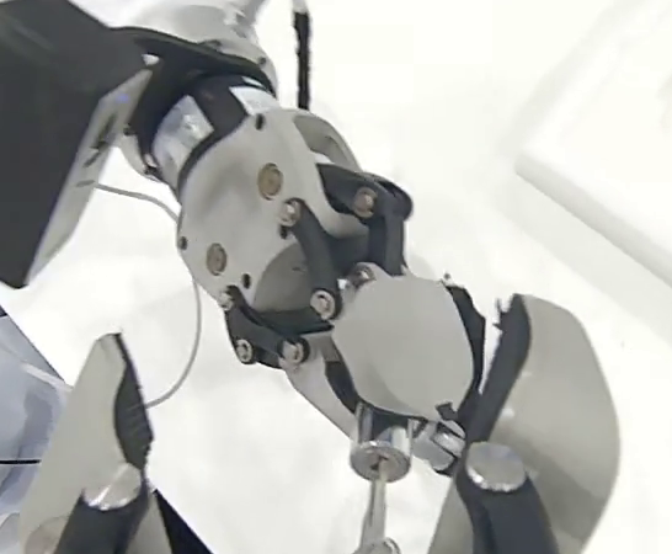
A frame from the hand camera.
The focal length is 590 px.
From the lens, the spot at pixel (341, 495) is about 17.7 inches away.
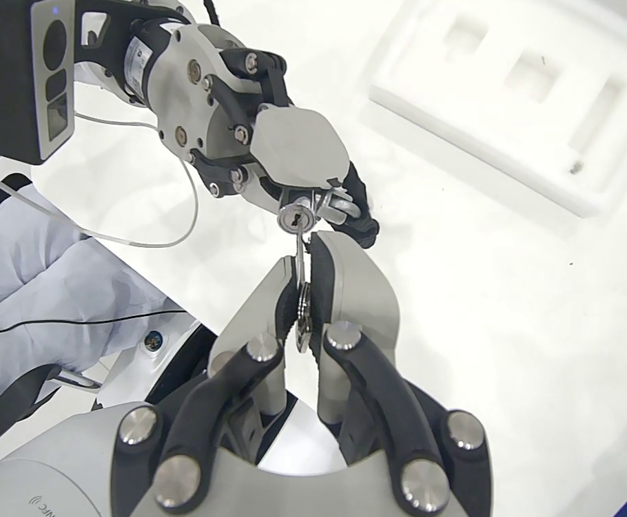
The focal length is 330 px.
From the lens, the spot at pixel (430, 434) is about 2.5 inches away.
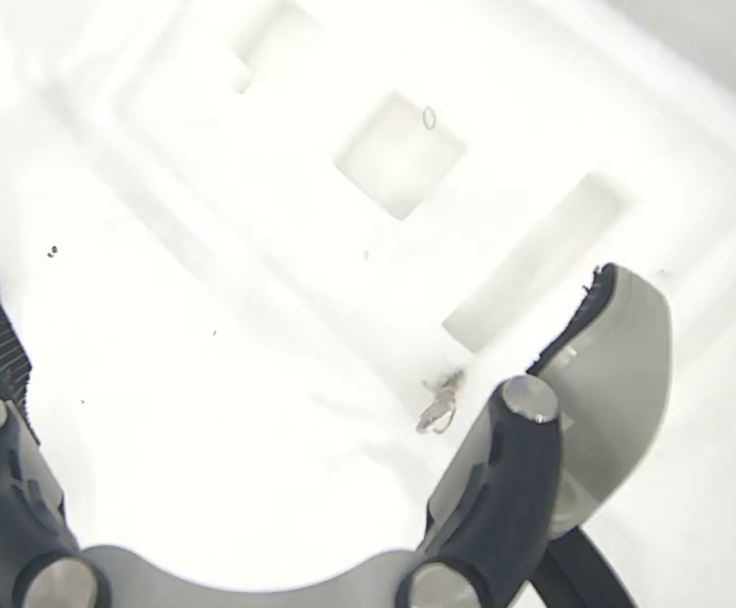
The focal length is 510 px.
From the lens, the spot at pixel (600, 171) is about 9.4 inches away.
